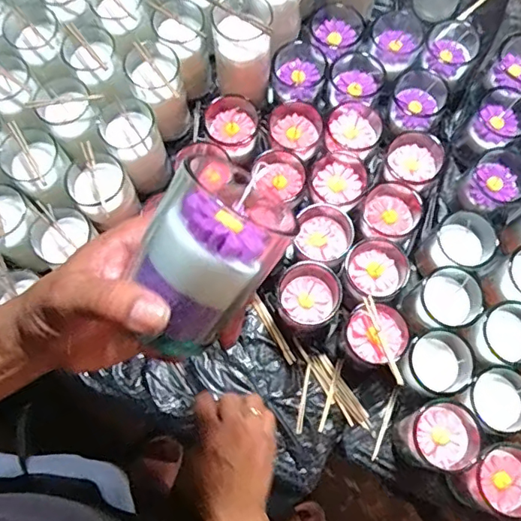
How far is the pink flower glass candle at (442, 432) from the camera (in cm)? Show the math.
Edge pixels: (393, 437), (481, 437)
Actual span ≈ 9.9 cm
Span in the image = 481 − 393 = 88 px
Focal length ≈ 530 px
Distance from the camera = focal length × actual span ÷ span in the image = 530 × 9.9 ÷ 88 = 59.6 cm
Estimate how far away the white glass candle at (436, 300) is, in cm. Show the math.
Edge pixels: (398, 305), (483, 305)
Actual span ≈ 10.1 cm
Span in the image = 483 − 398 = 85 px
Distance from the camera = focal length × actual span ÷ span in the image = 530 × 10.1 ÷ 85 = 63.0 cm
